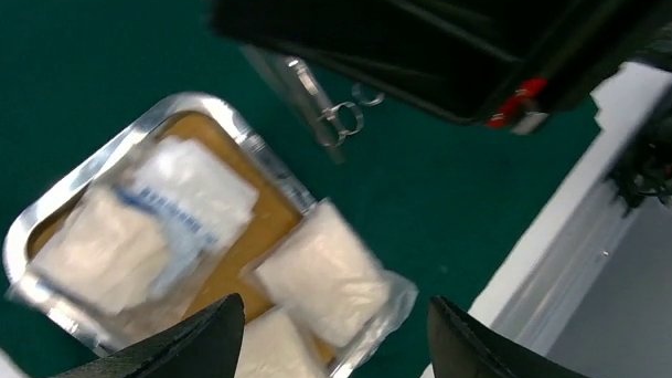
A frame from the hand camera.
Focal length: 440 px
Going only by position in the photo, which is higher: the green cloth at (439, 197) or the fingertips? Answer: the green cloth at (439, 197)
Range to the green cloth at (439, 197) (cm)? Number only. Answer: 42.9
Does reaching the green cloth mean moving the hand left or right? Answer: right
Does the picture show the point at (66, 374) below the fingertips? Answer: yes
